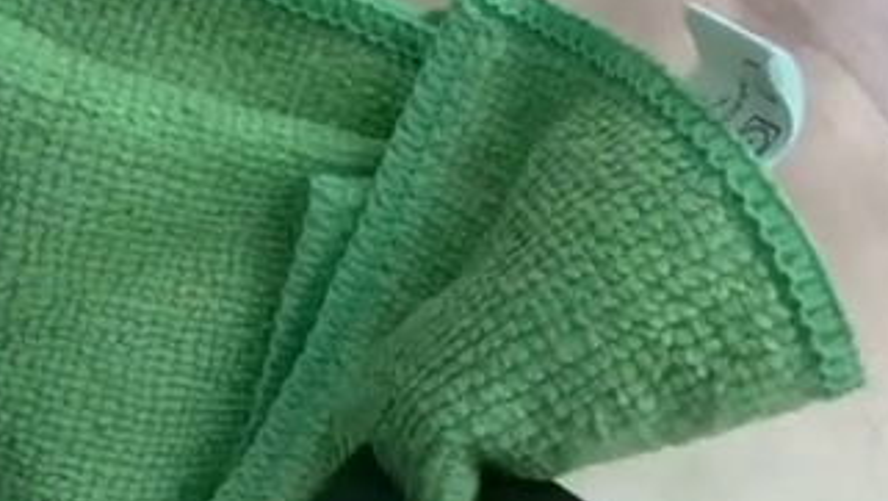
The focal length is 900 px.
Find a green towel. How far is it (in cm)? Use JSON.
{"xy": [228, 222], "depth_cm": 11.0}
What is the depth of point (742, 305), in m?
0.09
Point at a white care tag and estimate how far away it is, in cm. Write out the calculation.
Pixel: (745, 81)
Edge pixels: (686, 19), (797, 131)
Size in the image = sqrt((797 - 686)**2 + (131 - 19)**2) = 158 px
Real size ~ 2.3 cm
Distance = focal length * real size / size in the image = 900 * 2.3 / 158 = 13.1 cm
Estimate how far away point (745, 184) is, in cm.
8.8
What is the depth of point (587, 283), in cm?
8.8
